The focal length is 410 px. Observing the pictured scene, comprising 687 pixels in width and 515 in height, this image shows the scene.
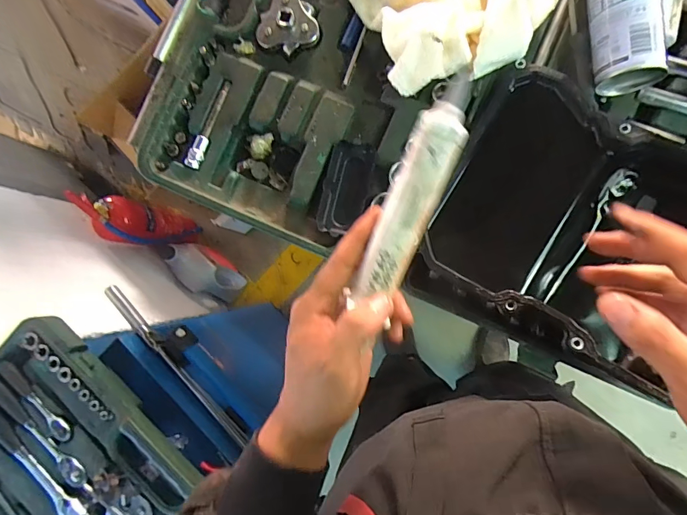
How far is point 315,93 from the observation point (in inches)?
19.40

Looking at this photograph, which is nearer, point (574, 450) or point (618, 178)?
point (574, 450)

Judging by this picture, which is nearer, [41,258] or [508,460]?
[508,460]

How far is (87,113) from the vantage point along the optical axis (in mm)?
1268

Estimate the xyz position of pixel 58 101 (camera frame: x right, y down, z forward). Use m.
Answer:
(-1.068, -0.582, 1.526)

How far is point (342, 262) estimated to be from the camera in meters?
0.299

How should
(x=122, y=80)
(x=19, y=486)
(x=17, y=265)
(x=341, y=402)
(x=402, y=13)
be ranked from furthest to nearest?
(x=122, y=80) → (x=17, y=265) → (x=19, y=486) → (x=402, y=13) → (x=341, y=402)

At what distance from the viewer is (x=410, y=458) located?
34.5cm

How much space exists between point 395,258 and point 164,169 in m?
0.356

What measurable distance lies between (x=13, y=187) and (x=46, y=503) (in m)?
0.856

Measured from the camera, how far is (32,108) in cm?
157.1

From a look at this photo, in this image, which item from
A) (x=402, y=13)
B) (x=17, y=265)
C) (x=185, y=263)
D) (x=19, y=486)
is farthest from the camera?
(x=185, y=263)

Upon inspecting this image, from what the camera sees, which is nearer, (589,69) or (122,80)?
(589,69)

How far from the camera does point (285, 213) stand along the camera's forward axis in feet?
1.647

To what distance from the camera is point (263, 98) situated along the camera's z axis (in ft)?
1.632

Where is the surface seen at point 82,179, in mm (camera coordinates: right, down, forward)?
(-1085, -324, 1698)

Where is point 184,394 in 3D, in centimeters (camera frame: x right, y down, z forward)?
(-24.7, 21.4, 63.3)

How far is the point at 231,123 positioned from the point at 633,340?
0.460 metres

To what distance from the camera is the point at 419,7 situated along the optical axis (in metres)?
0.439

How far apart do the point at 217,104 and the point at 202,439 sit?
0.481 meters

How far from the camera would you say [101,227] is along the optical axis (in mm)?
1170

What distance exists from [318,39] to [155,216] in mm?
1016

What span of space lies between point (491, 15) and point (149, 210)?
1.165 metres
